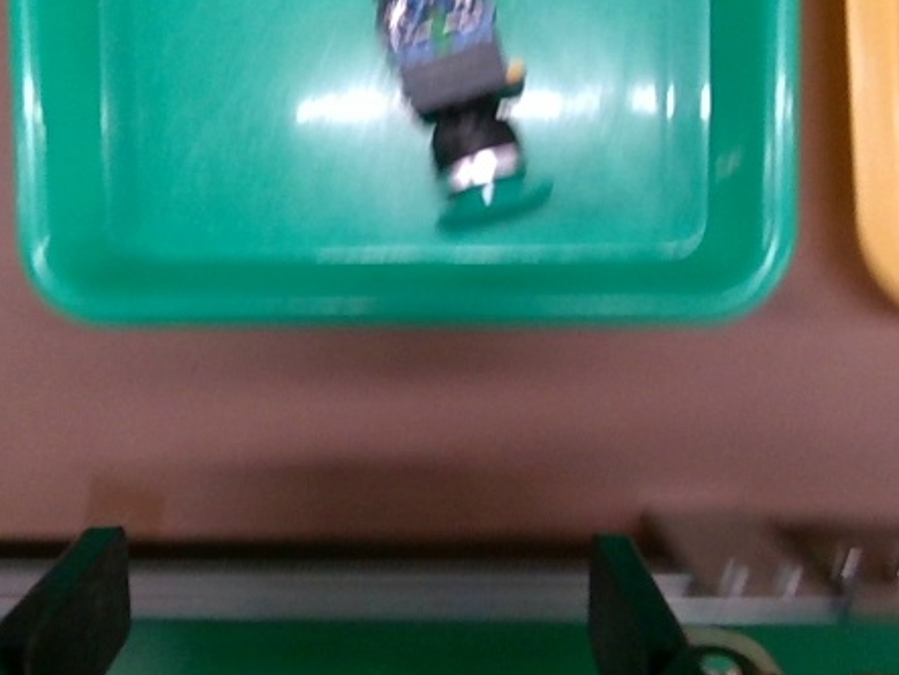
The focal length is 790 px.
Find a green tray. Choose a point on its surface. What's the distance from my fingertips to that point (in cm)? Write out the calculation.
Where the fingertips would meet: pixel (366, 554), depth: about 16.4 cm
Green tray: pixel (224, 161), depth: about 27.8 cm
Forward = object depth - fingertip depth = 27.8 - 16.4 = 11.4 cm
Right of the fingertips: about -5.8 cm
Down from the fingertips: about -9.7 cm
Straight-line distance = sqrt(forward^2 + right^2 + down^2) = sqrt(11.4^2 + (-5.8)^2 + (-9.7)^2) = 16.1 cm
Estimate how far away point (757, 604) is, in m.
0.208
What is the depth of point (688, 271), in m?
0.257
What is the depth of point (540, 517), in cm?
27.8
